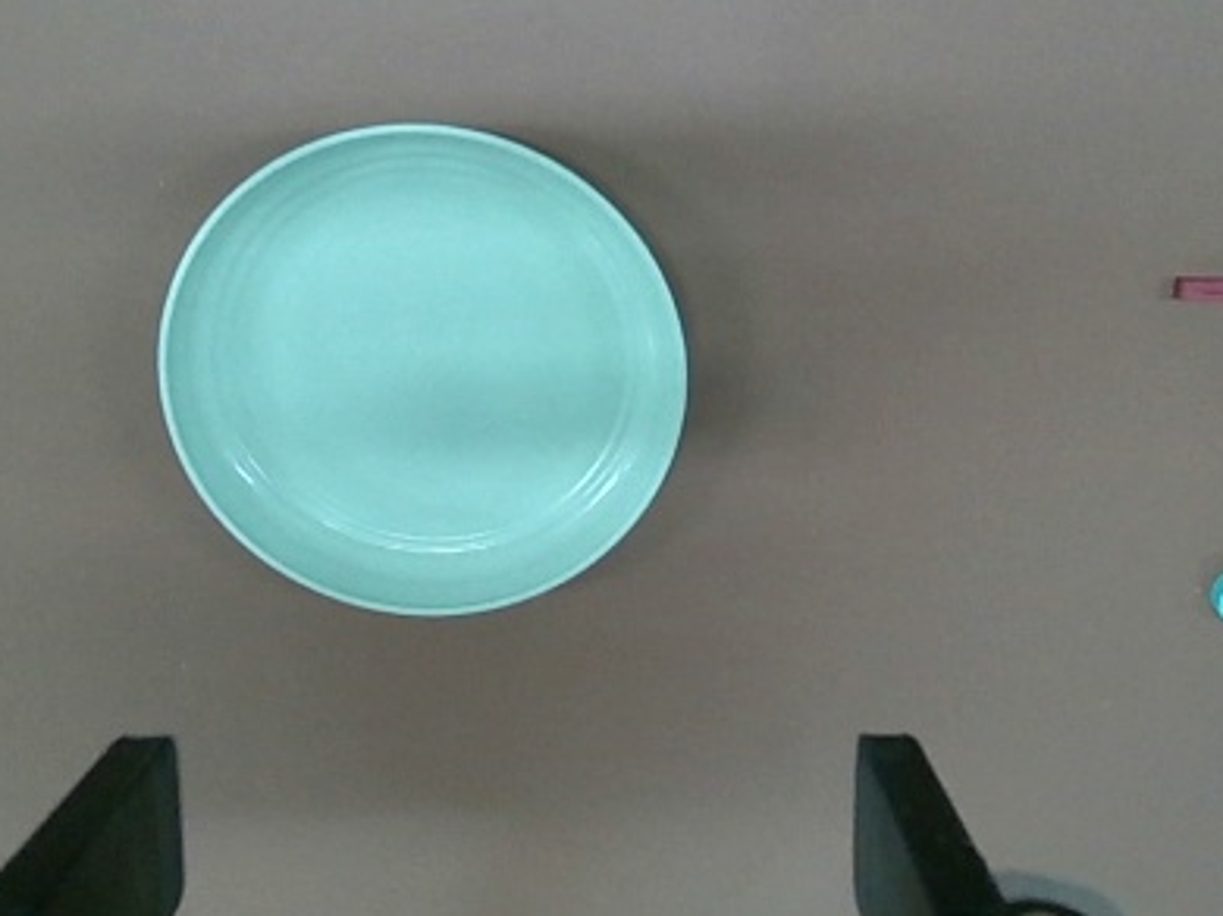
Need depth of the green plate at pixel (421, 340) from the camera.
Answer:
about 0.474m
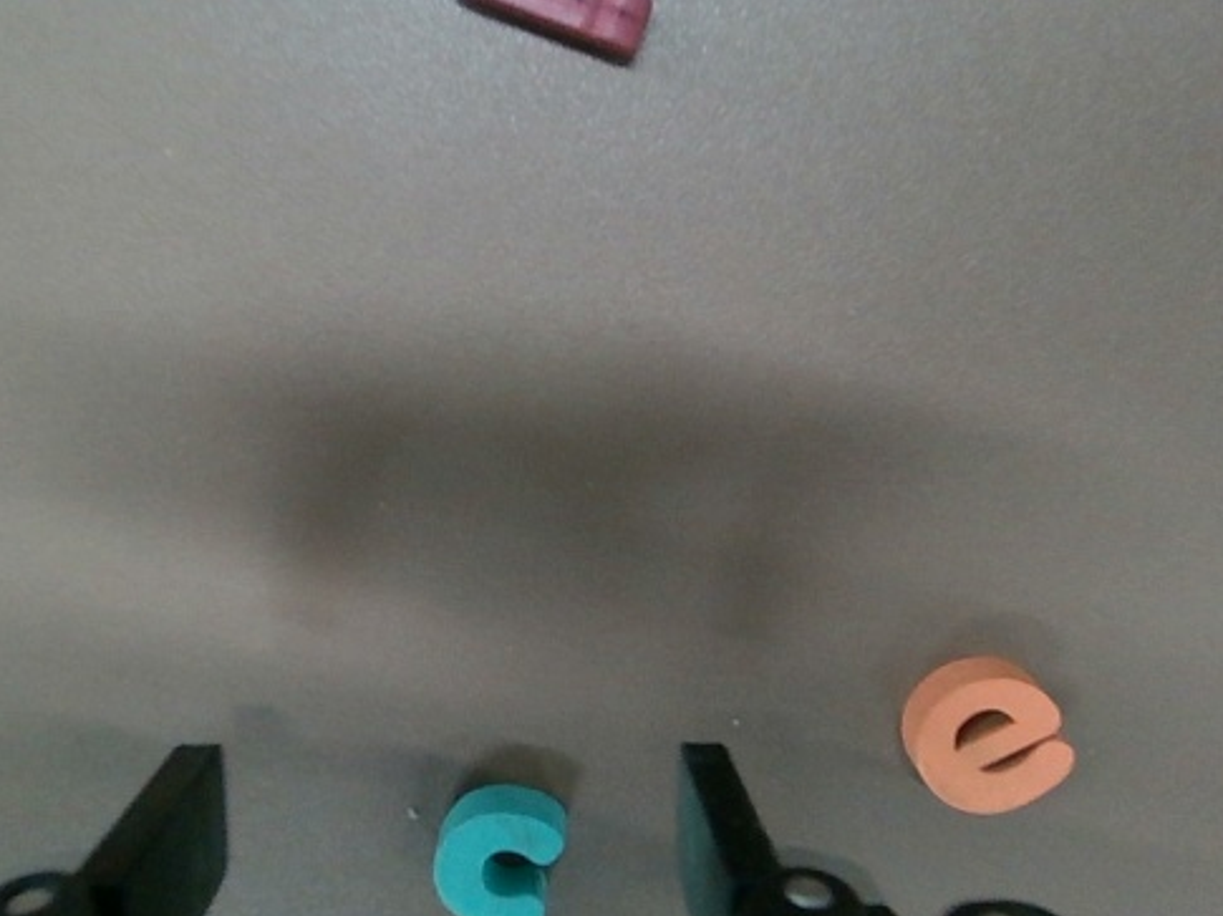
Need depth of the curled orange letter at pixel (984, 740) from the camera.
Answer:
about 0.162m
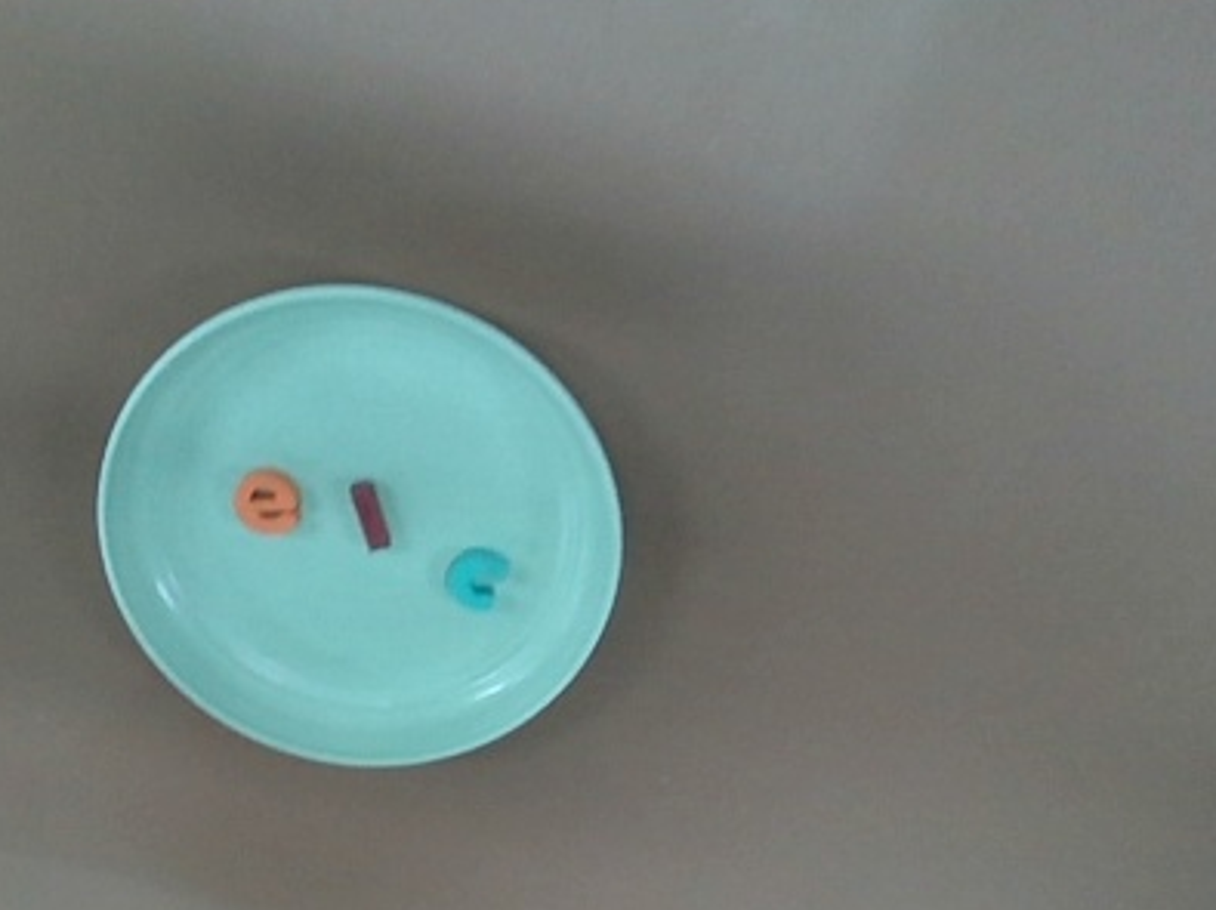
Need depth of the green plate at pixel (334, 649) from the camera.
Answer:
about 0.495m
